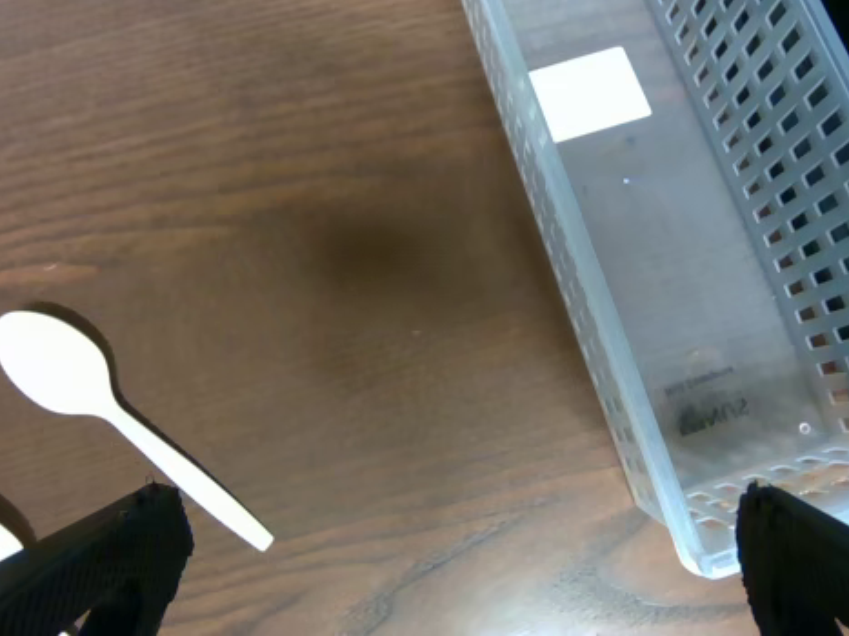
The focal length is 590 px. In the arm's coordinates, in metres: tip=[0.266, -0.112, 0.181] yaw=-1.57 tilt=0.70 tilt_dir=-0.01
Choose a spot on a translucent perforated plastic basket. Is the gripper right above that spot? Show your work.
Translucent perforated plastic basket: at (797, 369)
Going straight down, the gripper lands at: (449, 480)
Gap right in the image ≈ 0.171 m
Gap up in the image ≈ 0.053 m
Image right, in the arm's axes = (cos(yaw), sin(yaw)) = (cos(-1.57), sin(-1.57)) = (0.001, -1.000)
Image up, in the arm's axes = (-sin(yaw), cos(yaw)) = (1.000, 0.001)
Move = gap right × image right + gap up × image up = 0.171 × (0.001, -1.000) + 0.053 × (1.000, 0.001) = (0.053, -0.171) m
Target = tip + move = (0.266, -0.112) + (0.053, -0.171) = (0.319, -0.283) m
Length of the move = √(0.053² + (-0.171)²) = 0.179 m
Lined up (within 0.02 m)? 0.179 ≥ 0.02, so no
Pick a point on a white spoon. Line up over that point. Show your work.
White spoon: at (53, 360)
Going straight down, the gripper lands at: (449, 480)
Gap right in the image ≈ -0.197 m
Gap up in the image ≈ 0.055 m
Image right, in the arm's axes = (cos(yaw), sin(yaw)) = (cos(-1.57), sin(-1.57)) = (0.001, -1.000)
Image up, in the arm's axes = (-sin(yaw), cos(yaw)) = (1.000, 0.001)
Move = gap right × image right + gap up × image up = -0.197 × (0.001, -1.000) + 0.055 × (1.000, 0.001) = (0.055, 0.197) m
Target = tip + move = (0.266, -0.112) + (0.055, 0.197) = (0.321, 0.085) m
Length of the move = √(0.055² + 0.197²) = 0.205 m
Already lined up (within 0.02 m)? 0.205 ≥ 0.02, so no
